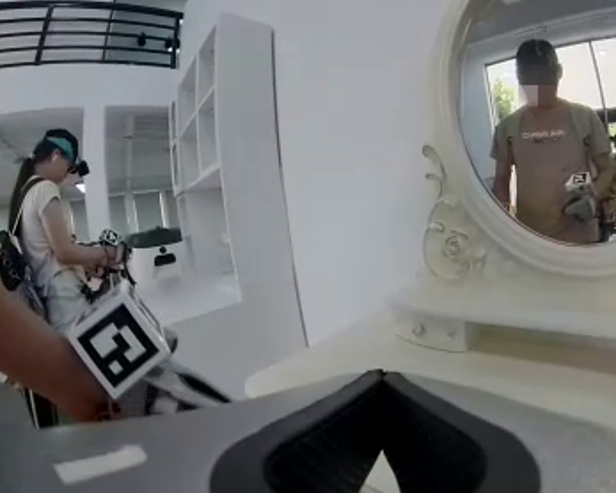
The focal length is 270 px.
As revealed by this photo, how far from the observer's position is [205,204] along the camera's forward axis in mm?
1554

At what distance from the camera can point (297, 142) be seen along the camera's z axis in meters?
0.96

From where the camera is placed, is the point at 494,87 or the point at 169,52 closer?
the point at 494,87

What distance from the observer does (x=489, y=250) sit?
1.439 ft

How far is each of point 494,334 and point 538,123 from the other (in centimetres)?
41.1

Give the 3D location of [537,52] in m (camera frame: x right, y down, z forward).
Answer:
(0.389, -0.369, 0.307)

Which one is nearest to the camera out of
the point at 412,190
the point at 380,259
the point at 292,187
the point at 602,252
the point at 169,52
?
the point at 602,252

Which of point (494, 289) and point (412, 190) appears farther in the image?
point (412, 190)

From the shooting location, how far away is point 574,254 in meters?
0.30

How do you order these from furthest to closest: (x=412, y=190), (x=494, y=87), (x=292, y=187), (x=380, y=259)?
(x=292, y=187), (x=380, y=259), (x=412, y=190), (x=494, y=87)

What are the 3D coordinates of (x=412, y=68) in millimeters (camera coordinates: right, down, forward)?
(219, -417, 519)

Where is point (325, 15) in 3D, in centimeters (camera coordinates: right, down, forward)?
(1.3, -75.6, 73.2)

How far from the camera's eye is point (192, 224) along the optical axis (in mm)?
1528

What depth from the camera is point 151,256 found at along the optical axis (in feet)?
6.46

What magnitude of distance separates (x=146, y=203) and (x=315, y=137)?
17.096 feet

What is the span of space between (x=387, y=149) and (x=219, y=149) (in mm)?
614

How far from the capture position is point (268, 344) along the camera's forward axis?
1.07 meters

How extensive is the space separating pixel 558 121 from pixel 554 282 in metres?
0.30

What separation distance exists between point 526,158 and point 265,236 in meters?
0.89

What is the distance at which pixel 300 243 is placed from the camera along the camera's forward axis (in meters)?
1.05

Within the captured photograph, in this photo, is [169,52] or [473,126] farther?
[169,52]

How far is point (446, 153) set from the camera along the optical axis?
469 millimetres

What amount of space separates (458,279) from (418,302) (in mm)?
109
